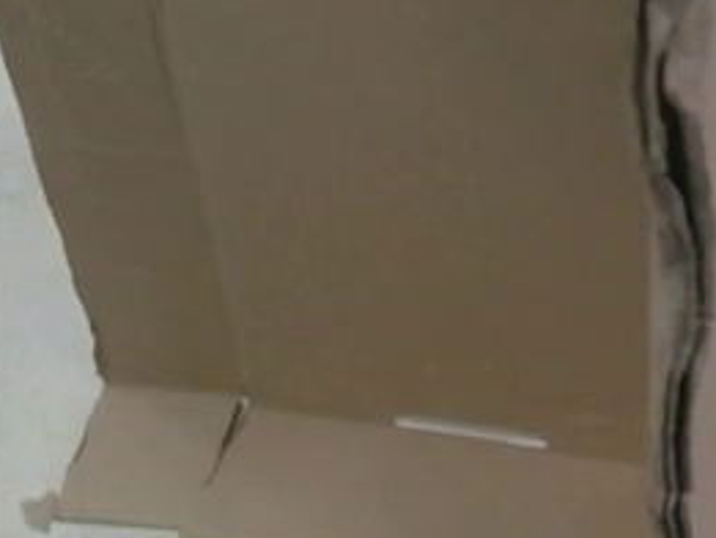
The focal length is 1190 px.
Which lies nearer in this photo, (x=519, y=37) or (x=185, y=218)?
(x=519, y=37)

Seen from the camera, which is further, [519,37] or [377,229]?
[377,229]

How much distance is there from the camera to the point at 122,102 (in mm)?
398

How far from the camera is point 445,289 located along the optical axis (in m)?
0.40

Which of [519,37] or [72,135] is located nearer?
[519,37]

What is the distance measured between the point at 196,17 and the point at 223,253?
85mm

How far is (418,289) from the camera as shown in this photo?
16.01 inches

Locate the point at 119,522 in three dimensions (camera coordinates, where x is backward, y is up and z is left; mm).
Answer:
(-445, -90, 81)

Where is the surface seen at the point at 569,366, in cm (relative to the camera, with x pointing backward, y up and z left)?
(-39.6, -3.2, -7.0)

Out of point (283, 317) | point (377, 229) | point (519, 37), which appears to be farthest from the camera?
point (283, 317)

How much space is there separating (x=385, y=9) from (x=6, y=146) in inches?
12.83

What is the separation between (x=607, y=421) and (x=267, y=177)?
0.14 meters

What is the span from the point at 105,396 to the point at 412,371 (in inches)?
4.77

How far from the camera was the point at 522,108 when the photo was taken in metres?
0.35

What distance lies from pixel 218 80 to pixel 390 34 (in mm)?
58

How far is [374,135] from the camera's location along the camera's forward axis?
1.241 feet

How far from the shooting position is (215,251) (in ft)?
1.40

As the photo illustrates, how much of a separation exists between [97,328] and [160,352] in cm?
2.2

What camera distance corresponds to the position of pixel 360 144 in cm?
38.1

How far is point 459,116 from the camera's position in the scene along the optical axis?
363 mm

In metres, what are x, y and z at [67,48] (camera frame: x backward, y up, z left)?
(-0.393, 0.063, 0.081)

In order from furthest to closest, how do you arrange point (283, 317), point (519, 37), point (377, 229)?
1. point (283, 317)
2. point (377, 229)
3. point (519, 37)

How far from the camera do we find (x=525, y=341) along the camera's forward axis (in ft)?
1.31
